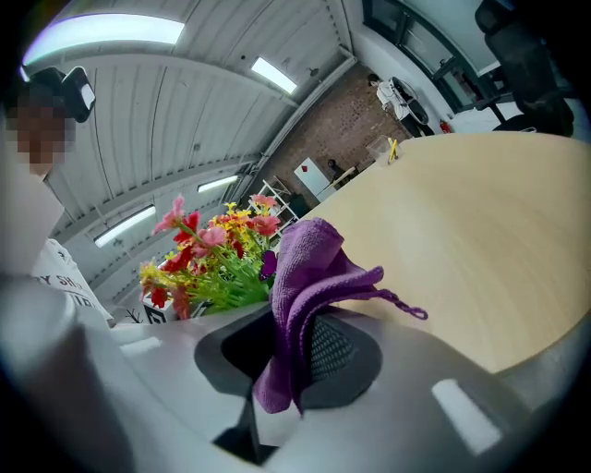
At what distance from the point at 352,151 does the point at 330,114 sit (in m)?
1.169

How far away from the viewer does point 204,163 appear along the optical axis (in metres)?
2.732

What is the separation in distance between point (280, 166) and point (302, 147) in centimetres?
97.6

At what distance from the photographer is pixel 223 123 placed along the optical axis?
2145 millimetres

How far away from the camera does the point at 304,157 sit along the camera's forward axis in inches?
150.46

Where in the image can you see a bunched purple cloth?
(304, 269)

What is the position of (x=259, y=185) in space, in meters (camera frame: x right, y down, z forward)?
(-1.166, -1.838, 4.993)

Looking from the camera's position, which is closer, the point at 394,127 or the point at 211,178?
the point at 394,127

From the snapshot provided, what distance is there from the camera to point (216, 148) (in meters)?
2.624

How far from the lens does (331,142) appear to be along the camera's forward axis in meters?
3.289

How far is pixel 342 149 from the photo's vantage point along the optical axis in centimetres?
325.3

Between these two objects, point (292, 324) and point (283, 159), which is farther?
point (283, 159)

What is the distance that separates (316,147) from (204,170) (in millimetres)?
2962

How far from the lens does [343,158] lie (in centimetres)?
334.9

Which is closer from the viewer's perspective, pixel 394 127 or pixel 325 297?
pixel 325 297

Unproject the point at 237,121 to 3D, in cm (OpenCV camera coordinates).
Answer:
(-112.2, -237.8, 236.1)

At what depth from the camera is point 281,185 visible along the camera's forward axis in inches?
180.44

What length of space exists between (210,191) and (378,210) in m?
4.769
